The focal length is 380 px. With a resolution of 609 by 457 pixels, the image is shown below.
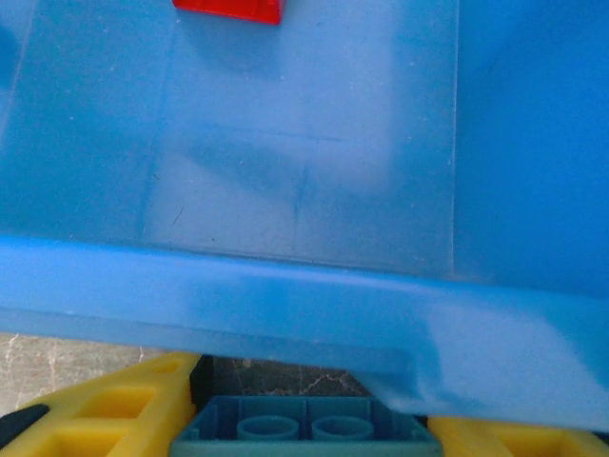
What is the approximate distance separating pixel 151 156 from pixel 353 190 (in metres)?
0.06

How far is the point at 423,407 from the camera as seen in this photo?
4.6 centimetres

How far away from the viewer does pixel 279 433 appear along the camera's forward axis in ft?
0.23

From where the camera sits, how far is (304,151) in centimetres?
10.3

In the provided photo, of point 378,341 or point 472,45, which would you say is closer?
point 378,341

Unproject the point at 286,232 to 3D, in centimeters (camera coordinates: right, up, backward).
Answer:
(-0.3, -0.1, -10.1)

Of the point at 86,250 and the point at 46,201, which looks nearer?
the point at 86,250

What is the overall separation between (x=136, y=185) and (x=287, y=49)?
5.7cm

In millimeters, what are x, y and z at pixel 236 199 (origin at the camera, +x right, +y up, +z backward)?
(-17, 8, -101)

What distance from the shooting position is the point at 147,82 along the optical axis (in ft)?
0.35

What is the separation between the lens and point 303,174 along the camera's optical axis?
10.2 centimetres

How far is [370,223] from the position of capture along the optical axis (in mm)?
101

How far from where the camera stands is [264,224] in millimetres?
101

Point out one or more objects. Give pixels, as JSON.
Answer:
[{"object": "light blue brick", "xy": [304, 430]}, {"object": "red brick", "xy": [228, 8]}]

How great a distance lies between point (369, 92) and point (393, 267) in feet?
0.16

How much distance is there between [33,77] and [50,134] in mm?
18

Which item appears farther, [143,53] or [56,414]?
[143,53]

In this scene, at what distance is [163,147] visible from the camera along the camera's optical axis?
10.3 centimetres
